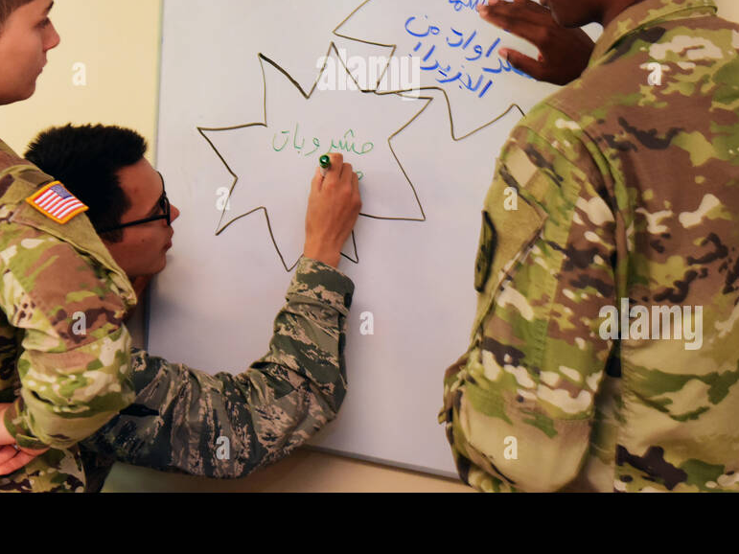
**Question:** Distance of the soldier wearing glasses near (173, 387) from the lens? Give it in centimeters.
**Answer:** ~141.8 centimeters

